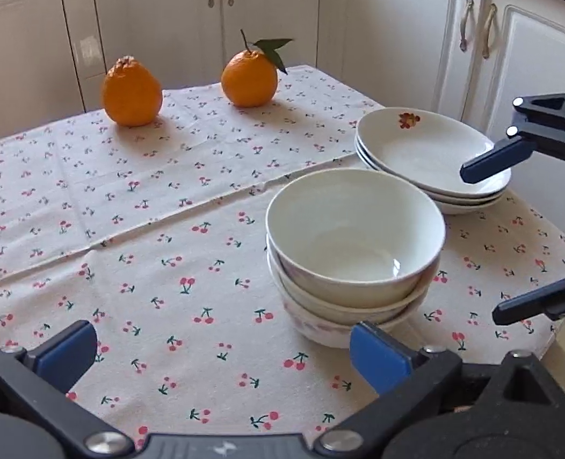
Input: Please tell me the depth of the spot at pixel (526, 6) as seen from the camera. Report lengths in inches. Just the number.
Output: 26.4
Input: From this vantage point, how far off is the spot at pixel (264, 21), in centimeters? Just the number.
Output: 118.7
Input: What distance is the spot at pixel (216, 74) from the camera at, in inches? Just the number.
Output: 48.2
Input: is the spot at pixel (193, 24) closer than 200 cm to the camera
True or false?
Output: True
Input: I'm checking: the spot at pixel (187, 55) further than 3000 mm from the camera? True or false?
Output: False
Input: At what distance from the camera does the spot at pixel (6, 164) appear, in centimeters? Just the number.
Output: 42.2
